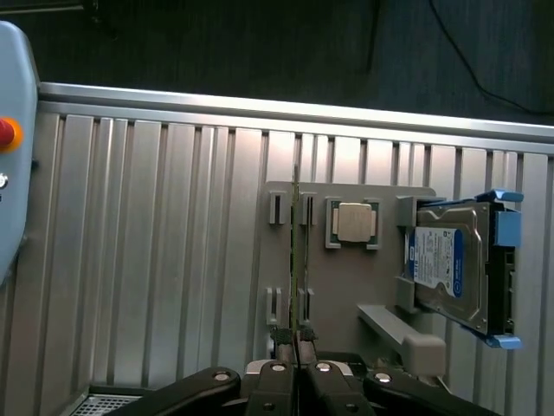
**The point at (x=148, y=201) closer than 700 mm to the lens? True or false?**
true

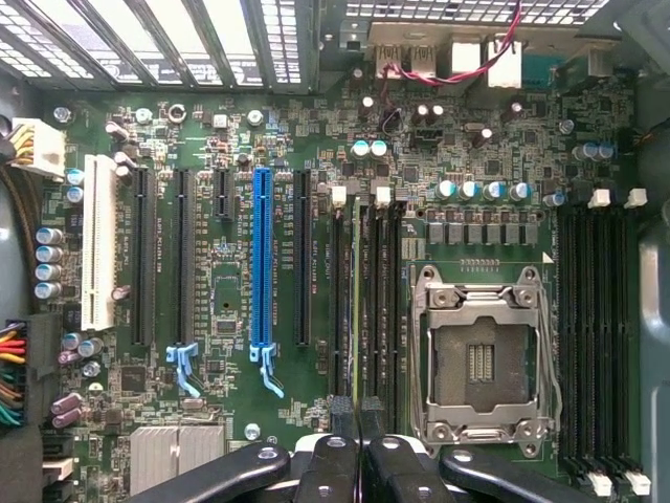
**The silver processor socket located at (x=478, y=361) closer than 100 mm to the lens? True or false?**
false

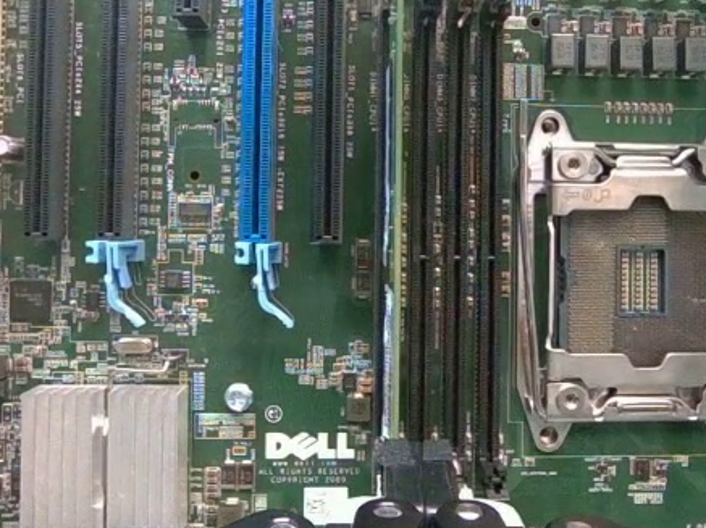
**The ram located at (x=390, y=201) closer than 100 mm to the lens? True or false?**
false

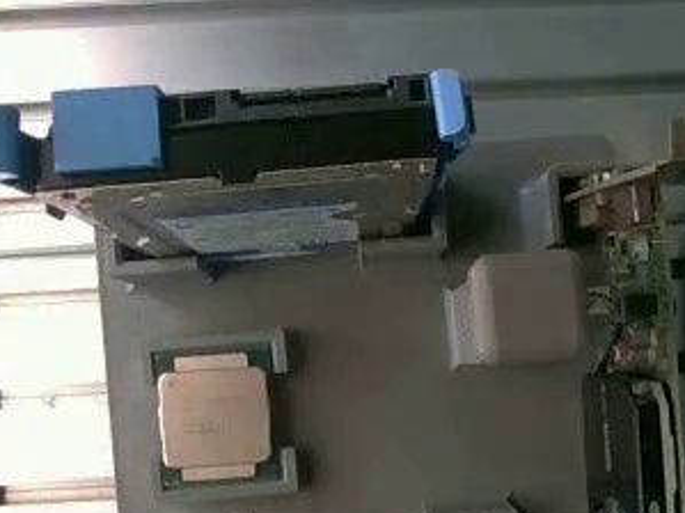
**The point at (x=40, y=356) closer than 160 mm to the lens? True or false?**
false

